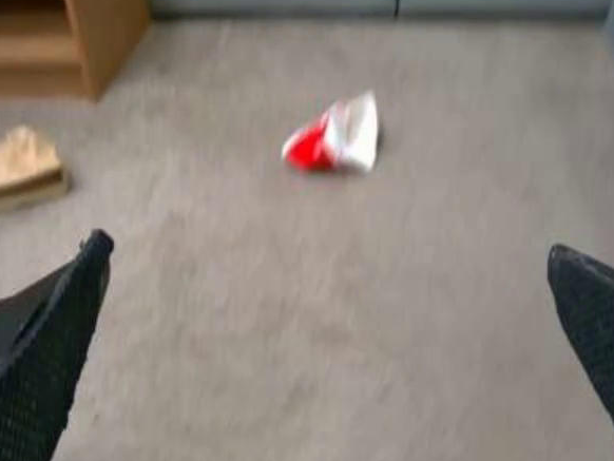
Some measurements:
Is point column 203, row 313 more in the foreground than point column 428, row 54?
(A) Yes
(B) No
A

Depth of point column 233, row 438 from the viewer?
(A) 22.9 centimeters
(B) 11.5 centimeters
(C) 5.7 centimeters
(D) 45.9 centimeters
D

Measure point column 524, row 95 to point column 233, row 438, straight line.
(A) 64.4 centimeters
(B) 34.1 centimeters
A

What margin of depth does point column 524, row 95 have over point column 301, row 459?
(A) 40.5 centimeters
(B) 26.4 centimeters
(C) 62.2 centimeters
A

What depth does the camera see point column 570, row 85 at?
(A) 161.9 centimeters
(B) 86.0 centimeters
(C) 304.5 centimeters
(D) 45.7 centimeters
B

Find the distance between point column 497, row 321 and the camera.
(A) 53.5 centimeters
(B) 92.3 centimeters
A

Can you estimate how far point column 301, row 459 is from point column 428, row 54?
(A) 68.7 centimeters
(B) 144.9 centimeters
A

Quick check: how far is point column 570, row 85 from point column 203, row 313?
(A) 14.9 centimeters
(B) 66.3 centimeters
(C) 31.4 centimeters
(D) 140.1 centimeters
B

